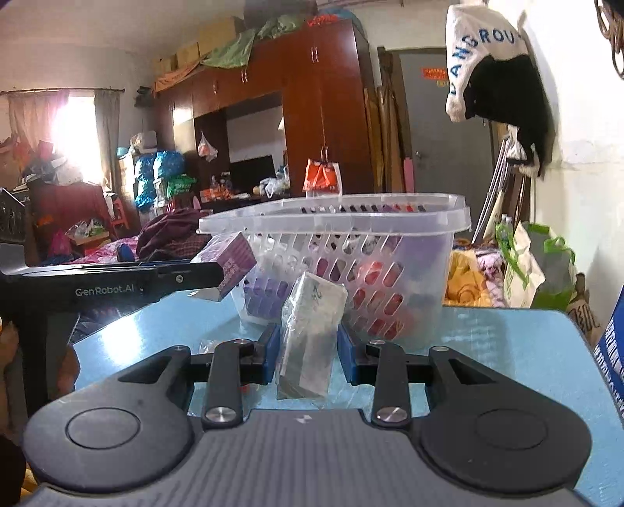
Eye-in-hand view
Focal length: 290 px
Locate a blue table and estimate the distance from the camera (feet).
(507, 351), 0.7ft
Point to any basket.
(390, 226)
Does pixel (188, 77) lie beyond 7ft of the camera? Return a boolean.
true
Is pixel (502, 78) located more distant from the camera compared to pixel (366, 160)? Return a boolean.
false
